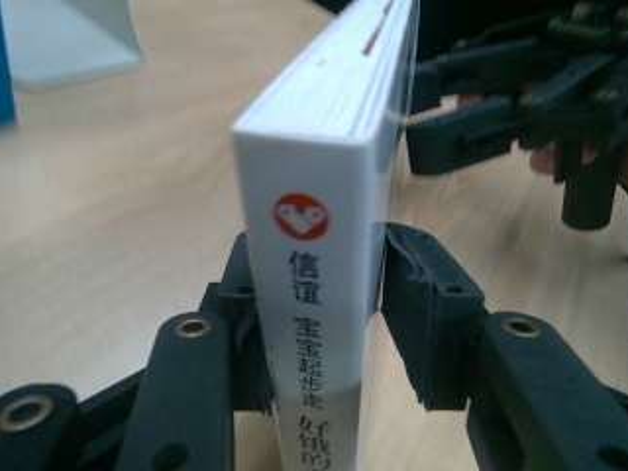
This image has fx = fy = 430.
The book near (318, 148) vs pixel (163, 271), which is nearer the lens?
book near (318, 148)
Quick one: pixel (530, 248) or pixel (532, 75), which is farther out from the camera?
pixel (530, 248)
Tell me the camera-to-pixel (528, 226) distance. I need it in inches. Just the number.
12.3
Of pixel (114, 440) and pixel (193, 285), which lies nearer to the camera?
pixel (114, 440)
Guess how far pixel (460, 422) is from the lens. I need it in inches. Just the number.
7.1
